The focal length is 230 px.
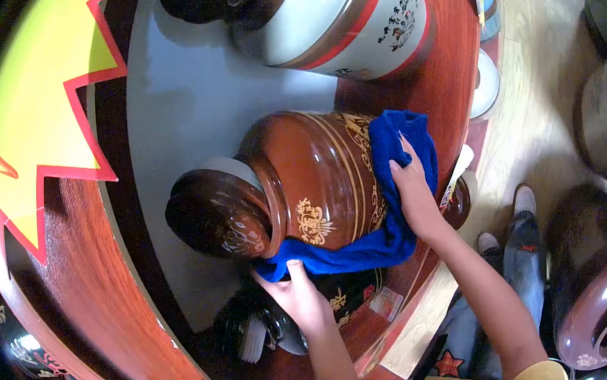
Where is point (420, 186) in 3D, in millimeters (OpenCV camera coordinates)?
(139, -5, 253)

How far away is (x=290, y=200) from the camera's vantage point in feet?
0.79

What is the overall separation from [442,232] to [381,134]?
0.464ft

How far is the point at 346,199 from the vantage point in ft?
0.76

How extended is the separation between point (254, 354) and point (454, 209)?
1.976 ft

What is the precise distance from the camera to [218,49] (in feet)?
1.07

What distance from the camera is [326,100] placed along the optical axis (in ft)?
1.62

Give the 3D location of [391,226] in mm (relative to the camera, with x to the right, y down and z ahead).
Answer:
(109, 45, 274)

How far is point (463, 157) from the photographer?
323mm

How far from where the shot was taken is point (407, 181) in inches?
9.77

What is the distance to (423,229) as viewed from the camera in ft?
0.79

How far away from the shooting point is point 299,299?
0.810ft

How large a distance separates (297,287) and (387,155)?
18.6 cm

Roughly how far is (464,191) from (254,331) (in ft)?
1.98

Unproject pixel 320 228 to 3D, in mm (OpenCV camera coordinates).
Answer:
(17, 39, 232)

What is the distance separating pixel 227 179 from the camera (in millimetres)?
228
